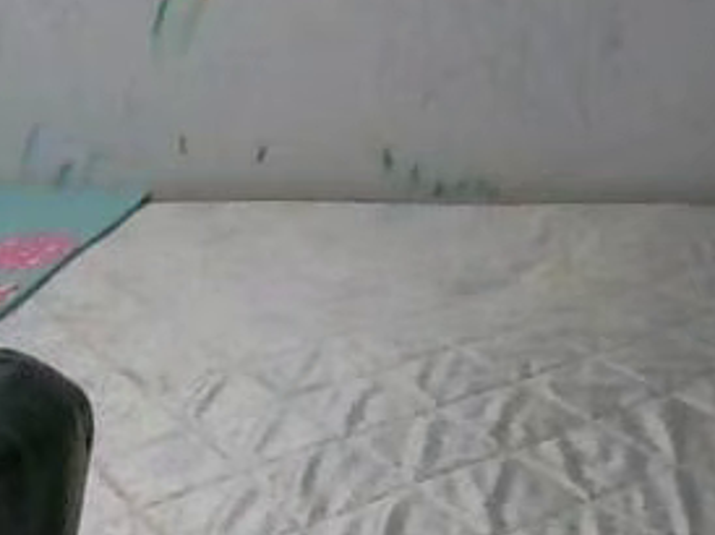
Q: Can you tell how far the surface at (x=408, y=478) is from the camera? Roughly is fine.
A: Estimated at 84 centimeters.
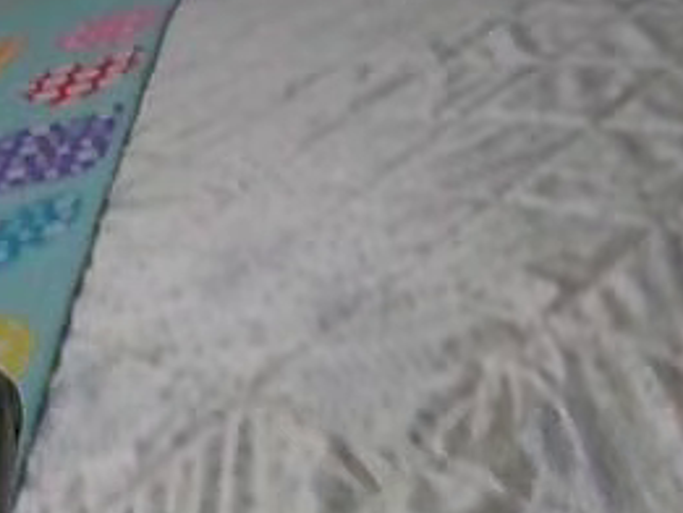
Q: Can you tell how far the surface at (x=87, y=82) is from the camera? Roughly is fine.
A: Estimated at 101 centimeters.
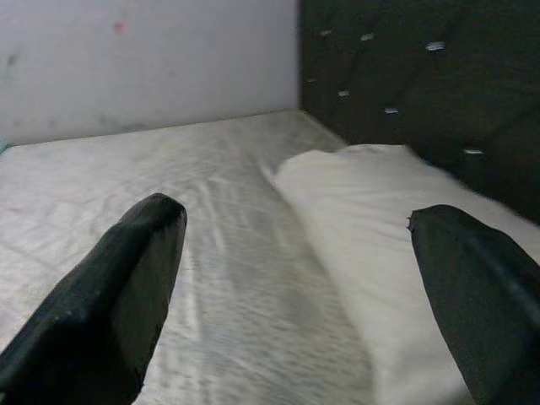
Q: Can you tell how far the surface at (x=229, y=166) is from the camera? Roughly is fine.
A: Estimated at 110 centimeters.
